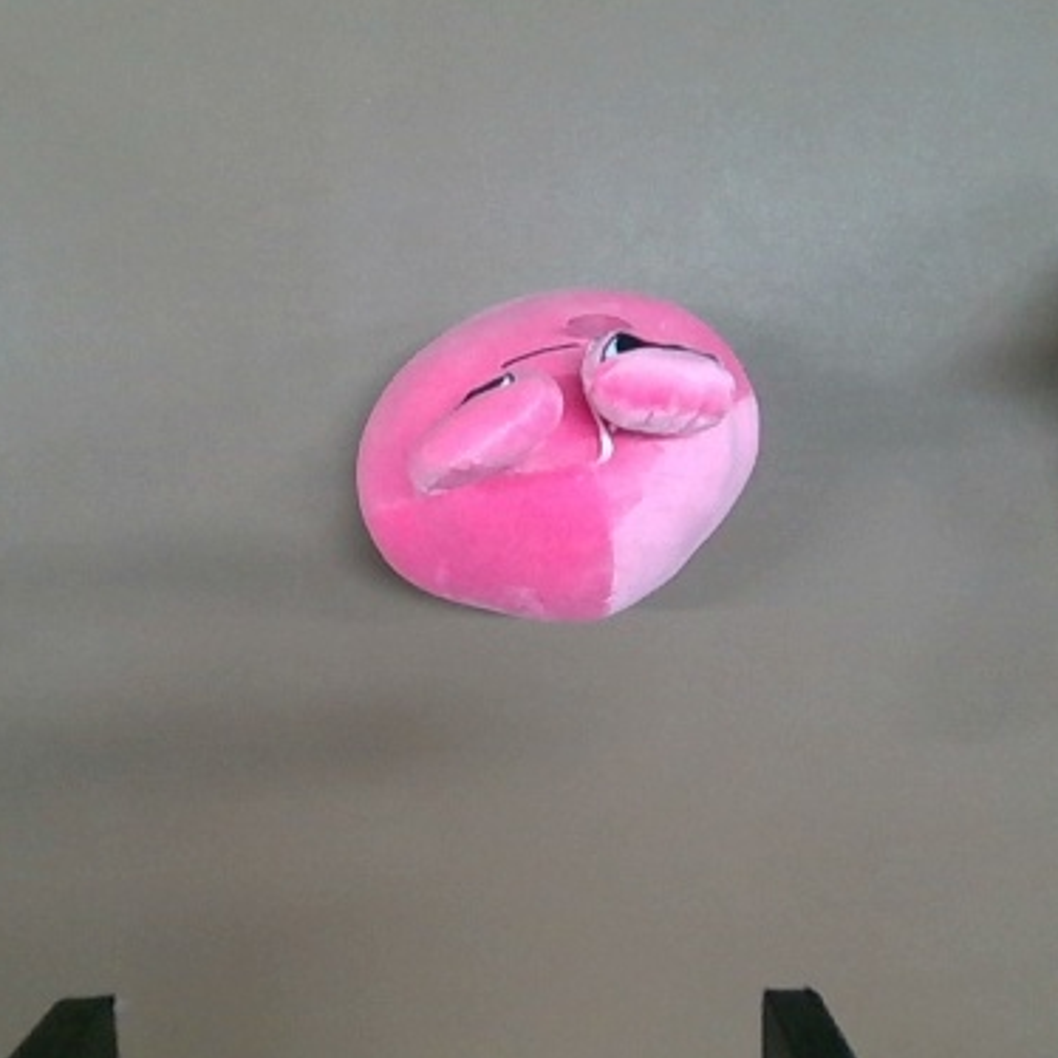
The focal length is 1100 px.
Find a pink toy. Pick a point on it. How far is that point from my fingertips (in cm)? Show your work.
Where the fingertips would meet: pixel (441, 1011), depth ≈ 16.4 cm
Pink toy: pixel (558, 445), depth ≈ 43.2 cm
Ahead = object depth − fingertip depth = 43.2 − 16.4 = 26.8 cm
Right of the fingertips ≈ 2.9 cm
Down from the fingertips ≈ -12.6 cm
Distance = √(ahead² + right² + down²) = √(26.8² + 2.9² + (-12.6)²) = 29.8 cm
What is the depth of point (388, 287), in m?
0.571
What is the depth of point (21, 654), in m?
0.617
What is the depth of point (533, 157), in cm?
55.5
